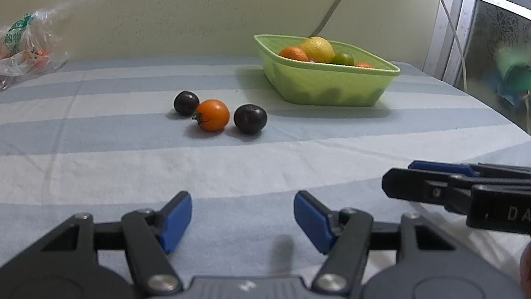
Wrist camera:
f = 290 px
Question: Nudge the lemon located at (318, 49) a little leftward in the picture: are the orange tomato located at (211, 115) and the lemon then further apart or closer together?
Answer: closer together

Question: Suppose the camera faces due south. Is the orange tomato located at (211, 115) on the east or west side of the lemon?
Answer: east

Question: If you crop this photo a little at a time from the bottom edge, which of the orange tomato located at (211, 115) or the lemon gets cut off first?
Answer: the orange tomato

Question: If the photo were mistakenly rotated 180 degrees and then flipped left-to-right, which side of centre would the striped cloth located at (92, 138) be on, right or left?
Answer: left

